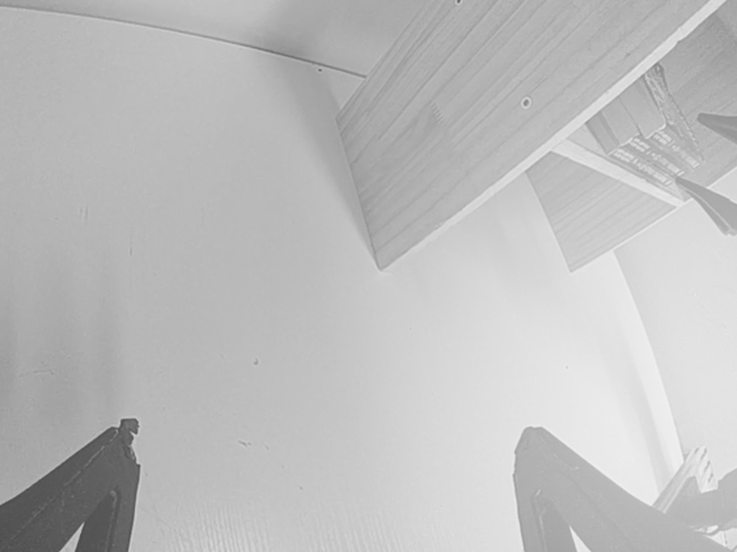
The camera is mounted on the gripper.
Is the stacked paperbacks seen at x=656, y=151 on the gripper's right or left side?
right

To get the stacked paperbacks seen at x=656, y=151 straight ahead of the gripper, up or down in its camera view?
up

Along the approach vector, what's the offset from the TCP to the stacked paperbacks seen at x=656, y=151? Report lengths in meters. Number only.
0.270

